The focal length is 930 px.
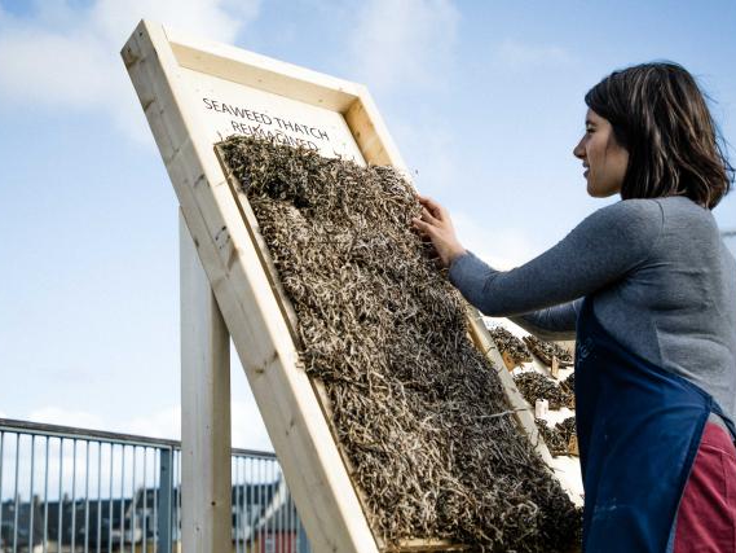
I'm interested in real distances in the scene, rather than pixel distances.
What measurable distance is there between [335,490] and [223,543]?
68 centimetres

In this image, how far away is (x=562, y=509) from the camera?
2.17 meters

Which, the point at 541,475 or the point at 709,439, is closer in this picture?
the point at 709,439

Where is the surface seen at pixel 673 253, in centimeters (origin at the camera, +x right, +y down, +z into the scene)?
(61, -5, 182)

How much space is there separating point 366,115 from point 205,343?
948 mm

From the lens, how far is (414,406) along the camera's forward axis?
2.18 m

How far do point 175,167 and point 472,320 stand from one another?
0.89 metres

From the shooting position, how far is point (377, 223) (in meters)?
2.51

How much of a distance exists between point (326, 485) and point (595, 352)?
0.62 m

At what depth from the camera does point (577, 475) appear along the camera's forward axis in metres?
2.65

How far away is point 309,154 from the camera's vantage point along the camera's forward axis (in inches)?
97.6

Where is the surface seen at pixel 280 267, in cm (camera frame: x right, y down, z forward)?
(-21, -2, 223)

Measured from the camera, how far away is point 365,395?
6.94 ft

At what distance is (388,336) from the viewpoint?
89.6 inches

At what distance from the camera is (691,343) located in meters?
1.81

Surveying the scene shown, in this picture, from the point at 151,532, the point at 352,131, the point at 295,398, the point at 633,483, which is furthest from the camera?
the point at 151,532

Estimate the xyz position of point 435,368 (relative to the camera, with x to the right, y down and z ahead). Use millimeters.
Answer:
(167, 228, 2305)

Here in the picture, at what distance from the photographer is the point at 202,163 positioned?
2293mm

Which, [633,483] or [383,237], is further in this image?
[383,237]

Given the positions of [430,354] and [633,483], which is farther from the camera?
[430,354]

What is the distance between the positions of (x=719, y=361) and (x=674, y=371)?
0.12 meters

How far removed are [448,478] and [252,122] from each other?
1199 millimetres

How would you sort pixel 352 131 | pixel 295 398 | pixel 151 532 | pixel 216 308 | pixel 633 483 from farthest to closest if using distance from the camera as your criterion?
pixel 151 532
pixel 352 131
pixel 216 308
pixel 295 398
pixel 633 483
